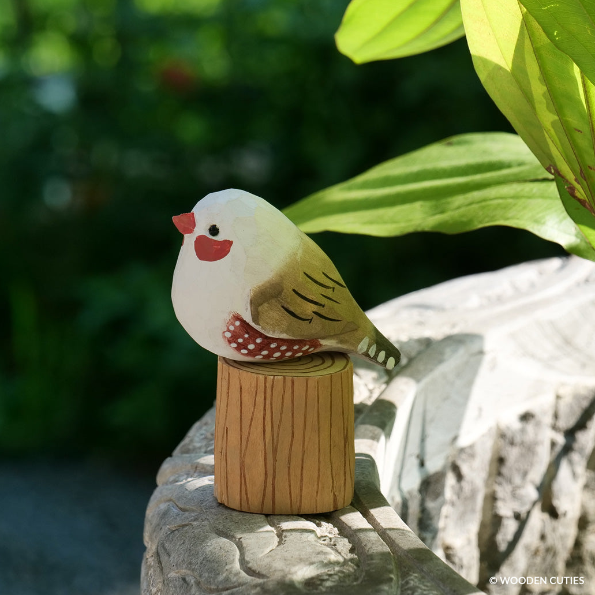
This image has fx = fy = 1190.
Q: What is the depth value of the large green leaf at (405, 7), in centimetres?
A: The camera is 51cm from the large green leaf at (405, 7).
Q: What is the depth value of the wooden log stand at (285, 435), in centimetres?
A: The camera is 40cm from the wooden log stand at (285, 435).
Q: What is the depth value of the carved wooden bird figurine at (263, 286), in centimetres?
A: The camera is 40cm from the carved wooden bird figurine at (263, 286).
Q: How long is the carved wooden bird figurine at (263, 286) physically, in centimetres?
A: Around 9cm long.
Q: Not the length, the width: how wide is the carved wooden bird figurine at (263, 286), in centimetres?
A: Roughly 5cm.
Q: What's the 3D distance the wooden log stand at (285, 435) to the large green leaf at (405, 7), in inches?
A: It's about 8in.
